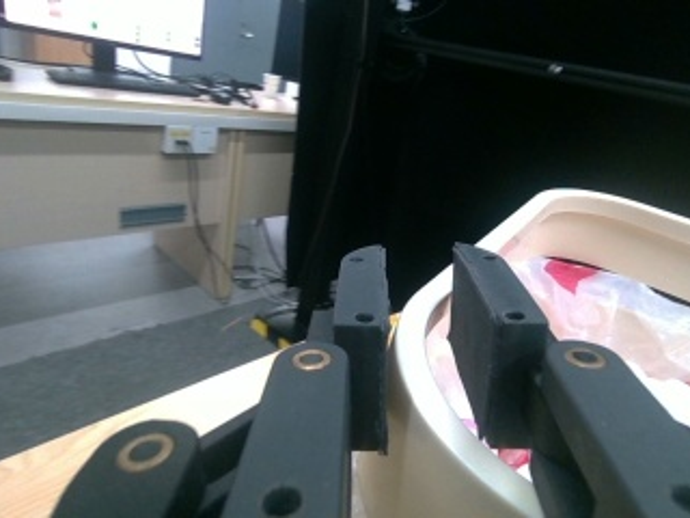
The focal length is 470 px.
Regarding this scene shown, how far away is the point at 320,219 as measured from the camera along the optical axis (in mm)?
1554

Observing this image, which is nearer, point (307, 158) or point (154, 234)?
point (307, 158)

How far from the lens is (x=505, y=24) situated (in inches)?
45.67

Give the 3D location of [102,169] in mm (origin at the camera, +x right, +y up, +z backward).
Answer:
(-673, 250, -1335)

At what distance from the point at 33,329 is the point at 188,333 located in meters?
0.444

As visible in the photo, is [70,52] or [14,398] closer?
[14,398]

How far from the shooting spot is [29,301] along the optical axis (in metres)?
1.576

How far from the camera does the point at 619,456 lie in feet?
0.171

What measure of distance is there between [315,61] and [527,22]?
1.894 ft

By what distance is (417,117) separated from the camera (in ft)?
4.597

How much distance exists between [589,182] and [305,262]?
0.918 meters

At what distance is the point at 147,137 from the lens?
1378 millimetres

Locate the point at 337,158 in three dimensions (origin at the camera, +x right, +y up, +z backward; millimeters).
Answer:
(-21, 312, -1460)

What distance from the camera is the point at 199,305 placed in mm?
1730

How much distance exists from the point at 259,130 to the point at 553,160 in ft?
3.147

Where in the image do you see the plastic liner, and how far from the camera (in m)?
(643,324), 0.207 m

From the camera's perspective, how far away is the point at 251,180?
1679 mm

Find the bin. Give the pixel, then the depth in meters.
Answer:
[419, 430], 0.079 meters

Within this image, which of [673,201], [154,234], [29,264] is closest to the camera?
[673,201]
